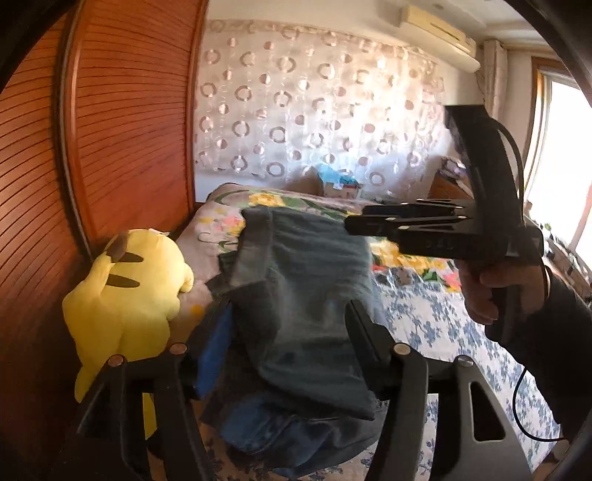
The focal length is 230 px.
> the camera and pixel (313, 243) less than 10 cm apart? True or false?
false
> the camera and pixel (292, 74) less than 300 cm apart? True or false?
true
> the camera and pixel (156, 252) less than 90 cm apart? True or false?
true
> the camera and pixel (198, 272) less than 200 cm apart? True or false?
true
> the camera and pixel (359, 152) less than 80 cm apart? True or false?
false
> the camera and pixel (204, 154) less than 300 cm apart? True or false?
true
